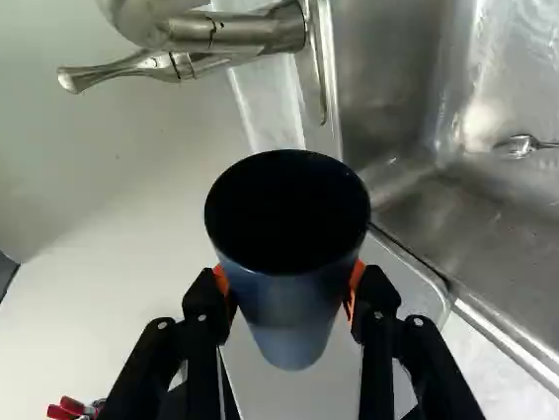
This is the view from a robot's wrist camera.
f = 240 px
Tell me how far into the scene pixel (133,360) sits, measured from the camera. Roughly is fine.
10 cm

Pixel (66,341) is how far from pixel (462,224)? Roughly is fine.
75 cm

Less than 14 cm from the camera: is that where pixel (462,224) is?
No

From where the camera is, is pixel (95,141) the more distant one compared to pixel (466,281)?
Yes

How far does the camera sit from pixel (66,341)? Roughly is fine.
48 cm

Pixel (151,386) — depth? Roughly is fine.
10 cm

